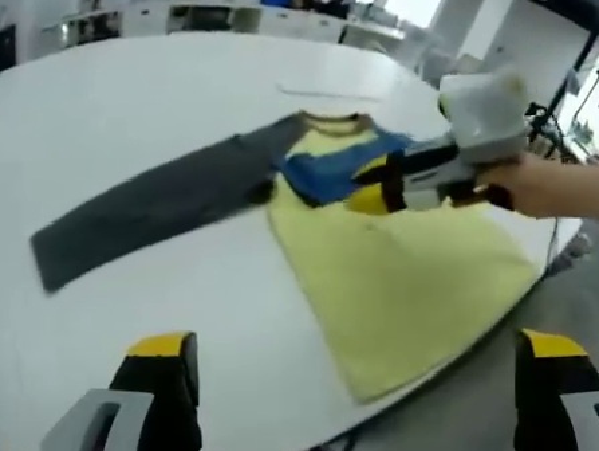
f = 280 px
Give me the depth of point [467, 212]. Use inches.
16.2 inches
Roughly how far is point [315, 69] from point [333, 270] in the actual scene? Use inches.
26.8 inches
Determine the distance from point [467, 212] to point [300, 61]. Use inches.
26.6 inches
